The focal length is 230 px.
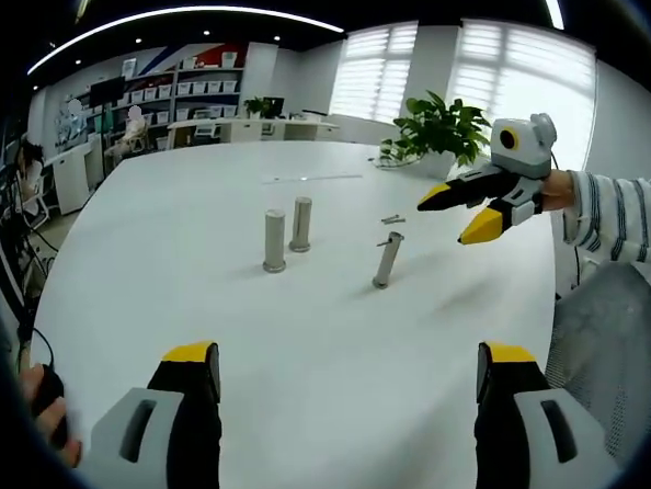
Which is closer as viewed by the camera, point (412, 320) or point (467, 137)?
point (412, 320)

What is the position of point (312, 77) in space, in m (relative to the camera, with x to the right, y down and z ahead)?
(-0.354, -3.641, 4.126)

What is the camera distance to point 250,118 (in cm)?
286.2

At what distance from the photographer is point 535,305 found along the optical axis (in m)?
0.237

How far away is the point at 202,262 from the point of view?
9.46 inches

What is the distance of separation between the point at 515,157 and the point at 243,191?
44.8cm

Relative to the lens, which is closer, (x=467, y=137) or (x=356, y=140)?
(x=467, y=137)

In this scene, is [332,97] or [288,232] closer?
[288,232]

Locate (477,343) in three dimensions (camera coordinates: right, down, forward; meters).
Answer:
(0.153, 0.103, 0.185)

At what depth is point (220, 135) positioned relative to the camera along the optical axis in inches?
129.20

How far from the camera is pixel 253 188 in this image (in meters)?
0.453

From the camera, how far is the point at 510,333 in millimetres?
193

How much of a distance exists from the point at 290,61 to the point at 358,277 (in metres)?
6.033

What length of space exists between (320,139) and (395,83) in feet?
4.626

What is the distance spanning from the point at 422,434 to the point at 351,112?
417.4 centimetres

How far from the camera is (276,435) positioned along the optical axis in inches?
4.28

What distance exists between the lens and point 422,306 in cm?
22.9

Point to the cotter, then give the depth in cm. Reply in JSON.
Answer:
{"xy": [386, 260], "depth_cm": 23.1}
